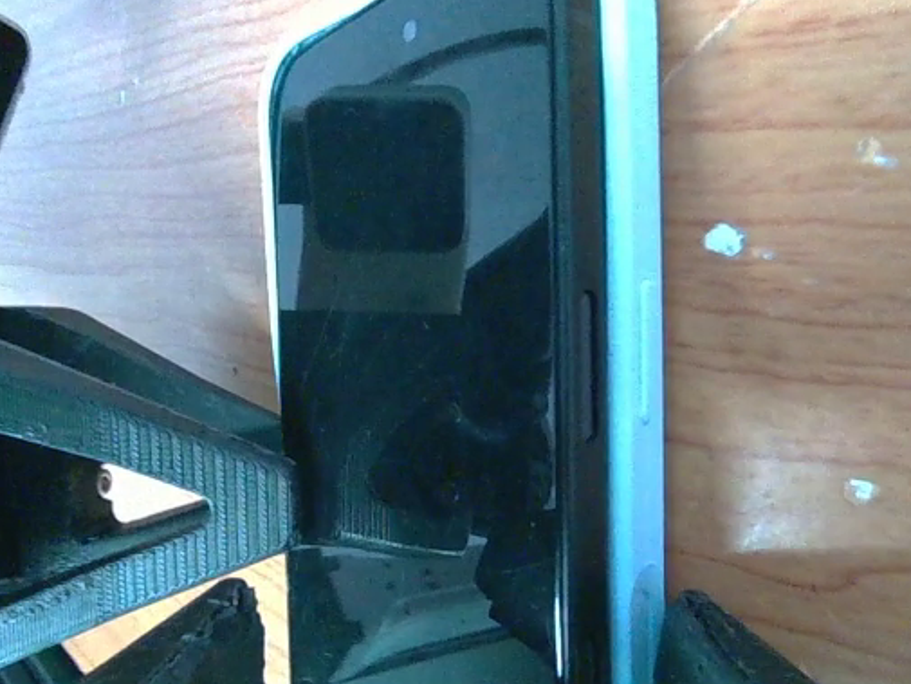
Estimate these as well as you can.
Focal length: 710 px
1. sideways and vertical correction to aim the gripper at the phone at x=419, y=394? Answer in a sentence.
The horizontal and vertical correction to target the phone at x=419, y=394 is 0.007 m left and 0.022 m up.
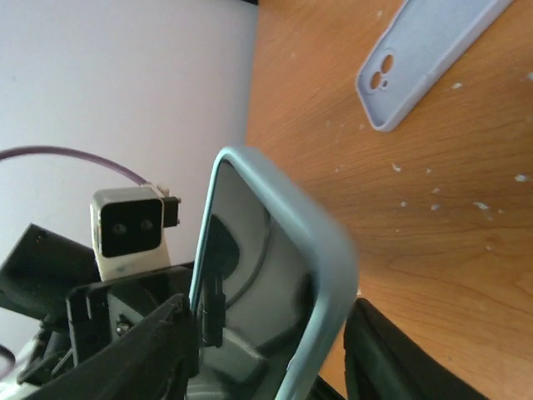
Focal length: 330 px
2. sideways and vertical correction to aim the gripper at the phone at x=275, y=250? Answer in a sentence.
The horizontal and vertical correction to target the phone at x=275, y=250 is 0.001 m right and 0.016 m up.
